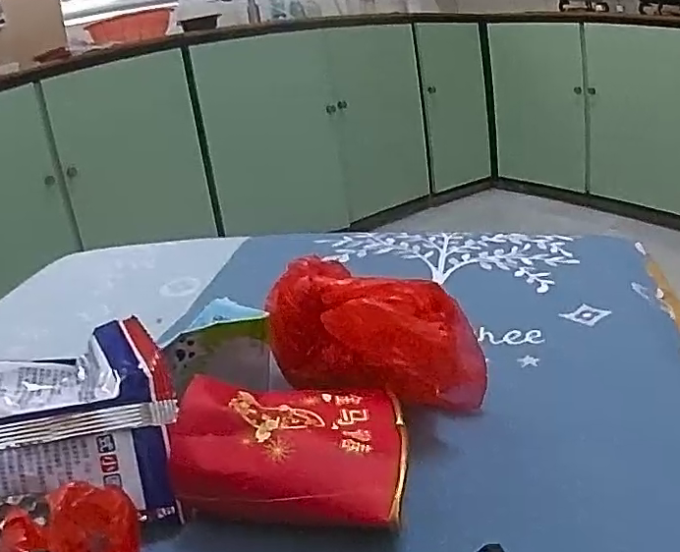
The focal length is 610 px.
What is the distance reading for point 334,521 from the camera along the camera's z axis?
0.184 metres

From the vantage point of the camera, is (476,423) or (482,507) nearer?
(482,507)

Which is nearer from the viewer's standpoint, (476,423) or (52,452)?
(52,452)

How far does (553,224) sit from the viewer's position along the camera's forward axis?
2.136 m

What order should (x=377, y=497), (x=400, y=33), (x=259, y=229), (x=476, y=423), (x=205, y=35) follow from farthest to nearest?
(x=400, y=33) > (x=259, y=229) > (x=205, y=35) > (x=476, y=423) > (x=377, y=497)

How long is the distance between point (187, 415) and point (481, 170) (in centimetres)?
254.1

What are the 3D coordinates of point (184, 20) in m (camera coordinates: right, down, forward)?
(-0.442, -0.798, 1.687)

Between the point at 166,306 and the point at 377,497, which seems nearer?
the point at 377,497

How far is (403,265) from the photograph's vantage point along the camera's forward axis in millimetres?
440

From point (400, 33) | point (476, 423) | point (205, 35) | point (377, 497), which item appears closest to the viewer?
point (377, 497)

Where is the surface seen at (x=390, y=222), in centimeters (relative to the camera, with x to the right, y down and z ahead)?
(19.1, -20.4, 227.2)

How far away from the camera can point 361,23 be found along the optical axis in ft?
6.578

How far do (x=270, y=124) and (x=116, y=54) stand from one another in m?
0.541

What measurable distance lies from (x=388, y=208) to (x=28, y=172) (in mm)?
1294

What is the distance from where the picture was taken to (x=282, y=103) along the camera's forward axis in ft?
6.142

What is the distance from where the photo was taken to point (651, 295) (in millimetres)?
369

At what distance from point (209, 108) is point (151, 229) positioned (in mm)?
398

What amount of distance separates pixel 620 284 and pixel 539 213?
2.008 metres

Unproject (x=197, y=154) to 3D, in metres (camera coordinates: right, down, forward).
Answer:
(-0.409, -0.366, 1.727)

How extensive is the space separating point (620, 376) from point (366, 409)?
0.145m

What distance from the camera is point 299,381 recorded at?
291mm

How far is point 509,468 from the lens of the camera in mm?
230

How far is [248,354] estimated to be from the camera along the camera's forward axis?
28.5cm
